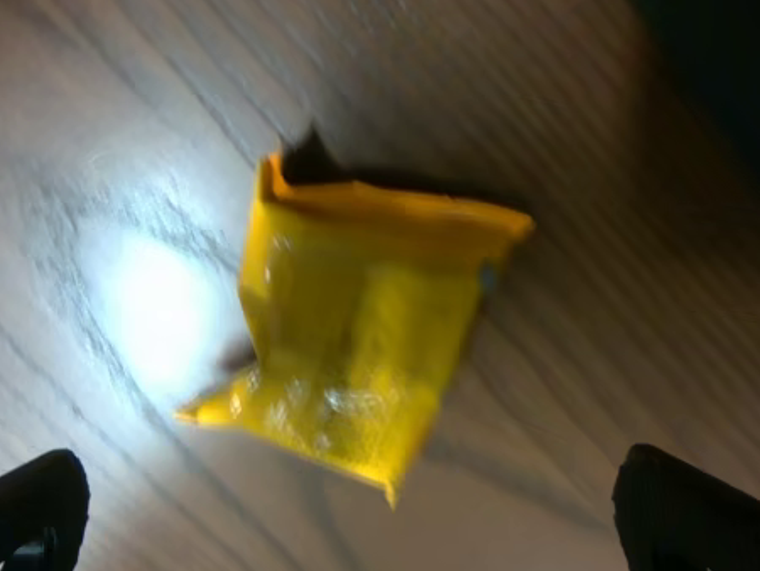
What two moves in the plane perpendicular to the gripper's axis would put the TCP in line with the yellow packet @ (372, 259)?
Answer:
Right 0.5 centimetres; up 2.8 centimetres.
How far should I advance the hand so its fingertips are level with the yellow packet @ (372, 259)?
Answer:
3.9 centimetres.
